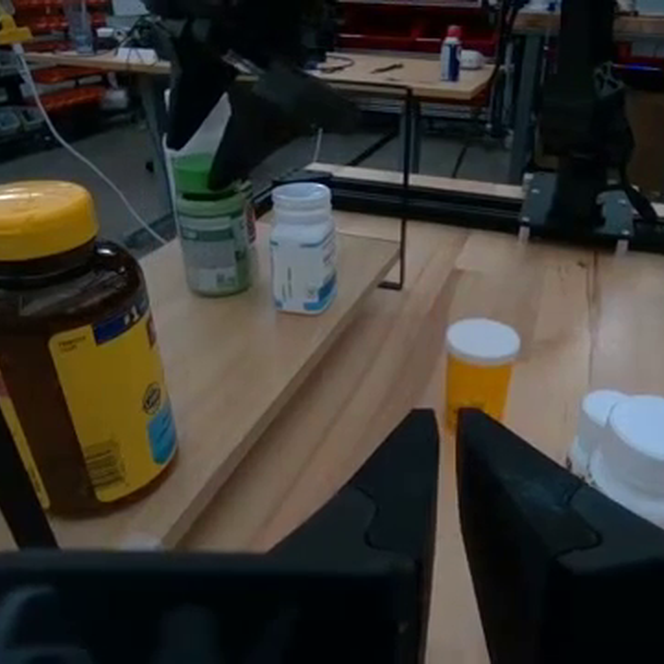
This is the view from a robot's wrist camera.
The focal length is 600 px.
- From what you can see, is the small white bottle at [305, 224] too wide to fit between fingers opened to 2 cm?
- Yes
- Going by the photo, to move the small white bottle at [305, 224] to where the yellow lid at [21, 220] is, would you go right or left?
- Left
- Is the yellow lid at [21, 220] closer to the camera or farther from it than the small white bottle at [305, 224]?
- Closer
